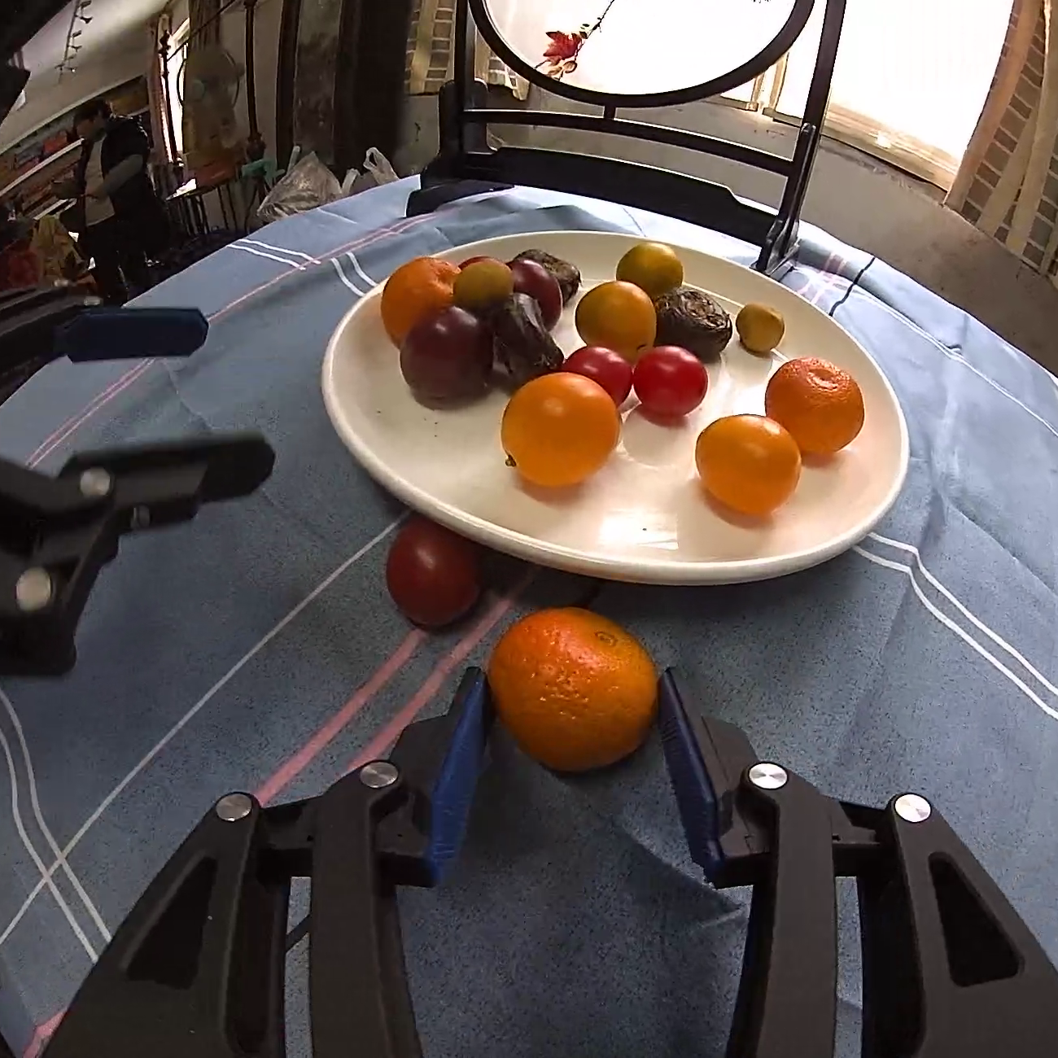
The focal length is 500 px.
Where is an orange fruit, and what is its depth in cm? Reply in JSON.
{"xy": [574, 684], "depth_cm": 10.9}
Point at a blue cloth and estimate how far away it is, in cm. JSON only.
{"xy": [990, 655], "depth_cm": 15.3}
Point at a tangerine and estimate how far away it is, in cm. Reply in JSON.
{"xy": [420, 288], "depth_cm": 19.2}
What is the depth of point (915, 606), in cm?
16.3
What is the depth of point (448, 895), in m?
0.10
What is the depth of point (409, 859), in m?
0.06
